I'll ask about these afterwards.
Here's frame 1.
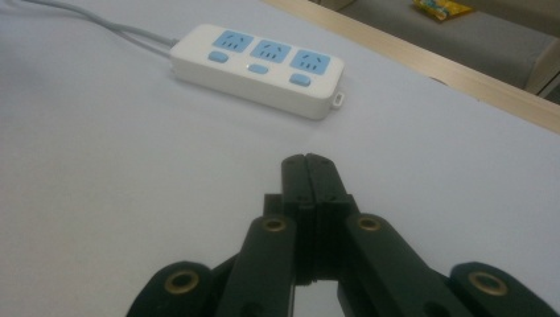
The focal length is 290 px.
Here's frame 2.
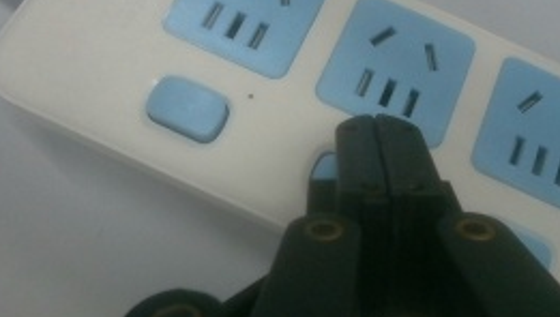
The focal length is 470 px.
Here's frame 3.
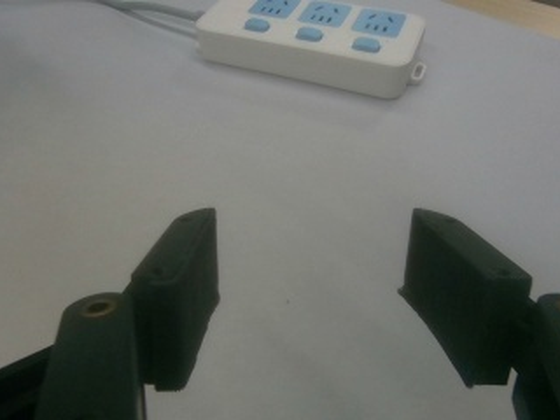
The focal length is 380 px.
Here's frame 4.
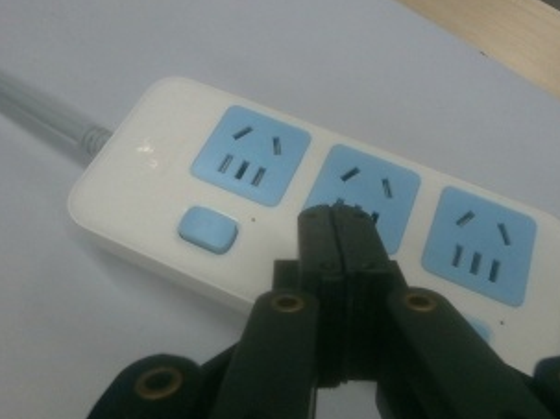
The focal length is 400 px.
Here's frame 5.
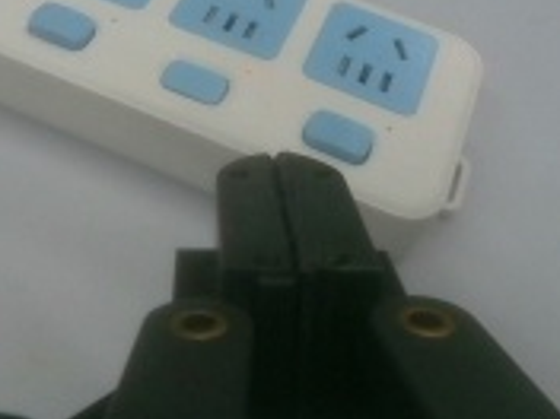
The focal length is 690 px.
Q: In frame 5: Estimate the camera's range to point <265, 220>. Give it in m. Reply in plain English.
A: 0.092 metres from the camera.
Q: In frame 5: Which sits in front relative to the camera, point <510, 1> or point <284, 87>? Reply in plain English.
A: Should be point <284, 87>.
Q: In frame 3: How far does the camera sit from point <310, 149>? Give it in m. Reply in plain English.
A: Somewhere near 0.247 metres.
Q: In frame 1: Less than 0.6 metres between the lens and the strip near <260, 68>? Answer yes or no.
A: yes
